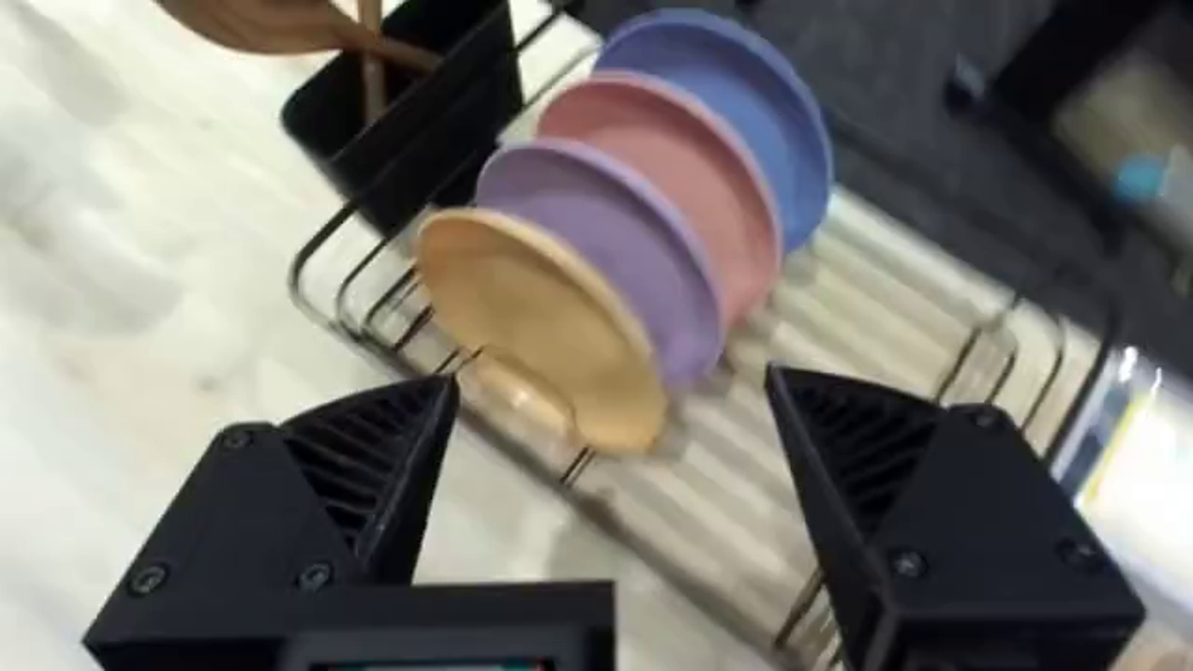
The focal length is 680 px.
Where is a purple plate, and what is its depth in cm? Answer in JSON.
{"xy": [625, 235], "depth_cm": 38.5}
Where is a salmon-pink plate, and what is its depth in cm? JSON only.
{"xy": [705, 166], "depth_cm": 38.0}
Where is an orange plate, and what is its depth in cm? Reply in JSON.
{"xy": [541, 336], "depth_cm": 40.7}
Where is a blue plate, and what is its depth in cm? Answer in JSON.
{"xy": [748, 84], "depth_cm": 39.9}
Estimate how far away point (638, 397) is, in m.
0.379
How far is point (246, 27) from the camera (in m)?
0.320
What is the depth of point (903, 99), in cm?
164.6
